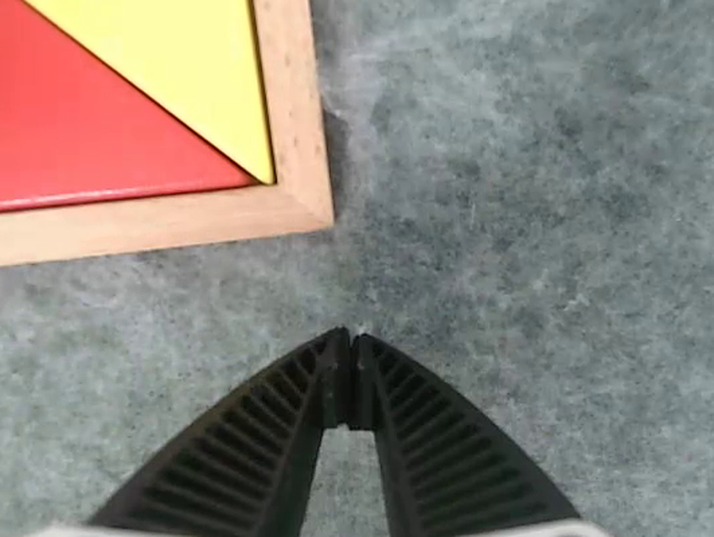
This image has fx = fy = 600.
Distance from camera: which is greater, the point at (301,483) or the point at (461,314)? The point at (461,314) is the more distant one.
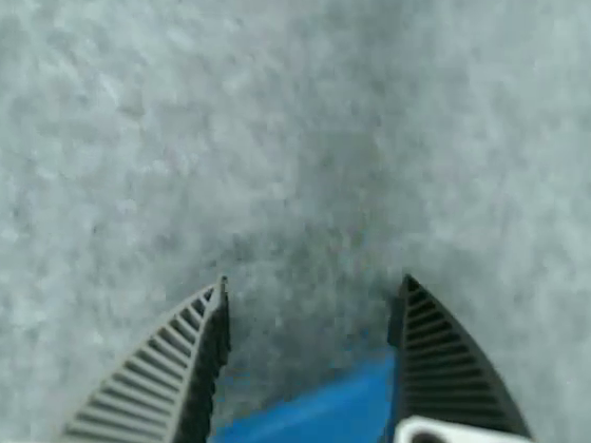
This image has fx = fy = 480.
Distance from camera: which is greater, the point at (426,368) or the point at (253,148)? The point at (253,148) is the more distant one.
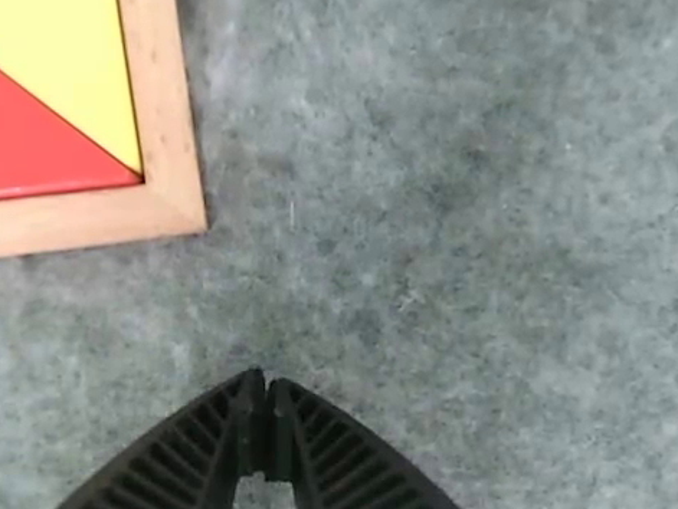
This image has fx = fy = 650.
Distance from camera: which is greater, the point at (19,212) or the point at (588,134)? The point at (588,134) is the more distant one.
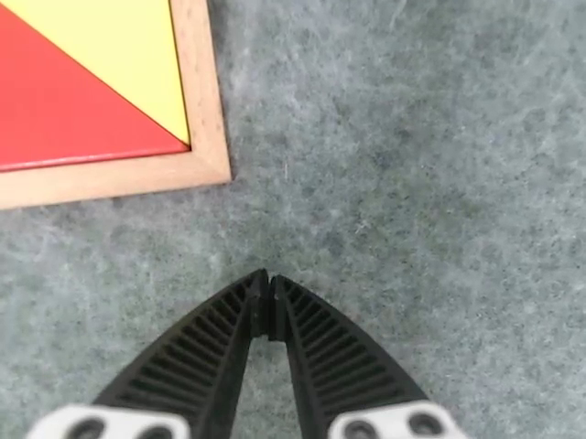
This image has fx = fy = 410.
Distance from camera: which is greater, the point at (245,307) or the point at (407,242)? The point at (407,242) is the more distant one.
